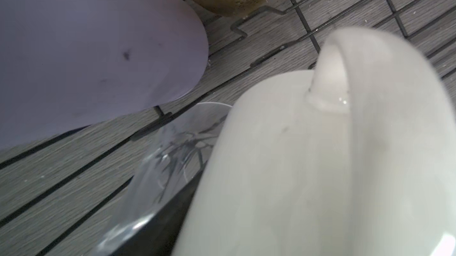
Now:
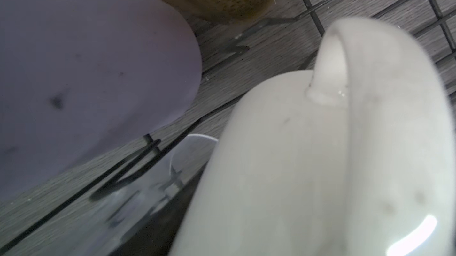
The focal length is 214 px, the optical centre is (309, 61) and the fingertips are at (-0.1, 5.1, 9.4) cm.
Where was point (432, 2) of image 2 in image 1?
[388, 0]
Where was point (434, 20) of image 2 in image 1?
[390, 14]
